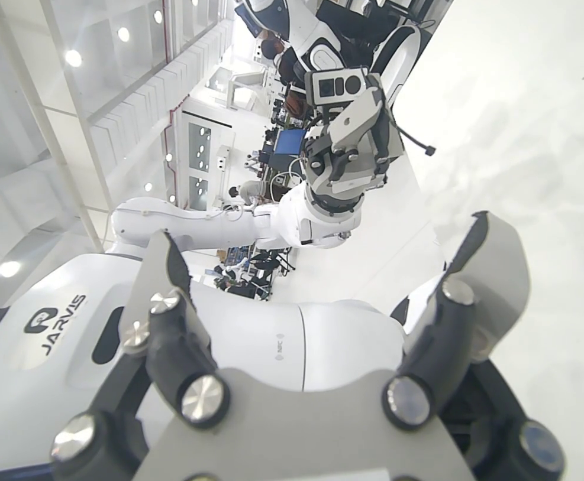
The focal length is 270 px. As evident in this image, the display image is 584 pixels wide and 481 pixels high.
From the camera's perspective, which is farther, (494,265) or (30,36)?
(30,36)

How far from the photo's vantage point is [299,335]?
0.42 metres

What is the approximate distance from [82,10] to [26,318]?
4570 millimetres

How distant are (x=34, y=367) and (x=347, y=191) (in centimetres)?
37.5

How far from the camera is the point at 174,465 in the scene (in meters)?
0.07

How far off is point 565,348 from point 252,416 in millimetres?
229

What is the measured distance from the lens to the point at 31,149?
12.761 feet

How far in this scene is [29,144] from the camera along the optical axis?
384.0 centimetres

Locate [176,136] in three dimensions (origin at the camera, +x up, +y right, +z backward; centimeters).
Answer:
(200.8, -214.3, -518.8)

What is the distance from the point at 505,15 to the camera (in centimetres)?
24.6

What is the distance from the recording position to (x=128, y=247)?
20.12 inches

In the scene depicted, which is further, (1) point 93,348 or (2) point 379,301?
(2) point 379,301

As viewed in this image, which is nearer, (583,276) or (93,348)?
(583,276)

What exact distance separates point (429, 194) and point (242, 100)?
5.20 m

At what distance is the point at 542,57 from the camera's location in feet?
0.66

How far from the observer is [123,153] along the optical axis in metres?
4.67

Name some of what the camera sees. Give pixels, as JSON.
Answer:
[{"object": "thin black zip tie", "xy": [416, 140]}]

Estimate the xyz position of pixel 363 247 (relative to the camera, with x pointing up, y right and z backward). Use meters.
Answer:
(-0.043, 0.557, -1.991)
